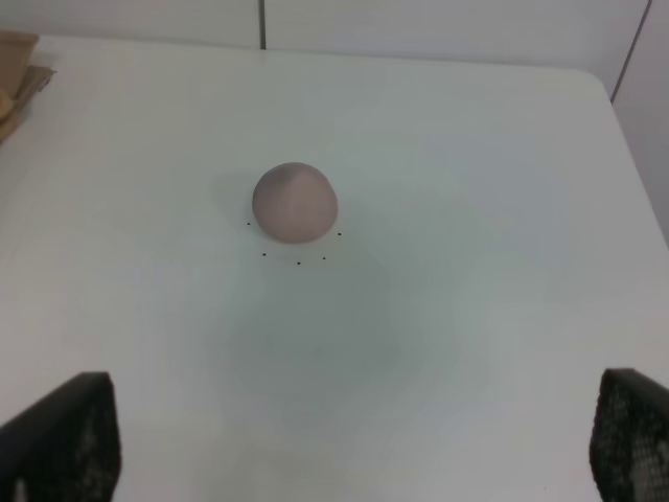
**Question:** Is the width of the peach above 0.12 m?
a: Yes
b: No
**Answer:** b

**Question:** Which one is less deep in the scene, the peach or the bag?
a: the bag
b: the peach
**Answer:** b

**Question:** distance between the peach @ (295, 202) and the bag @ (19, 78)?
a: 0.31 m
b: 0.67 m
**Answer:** a

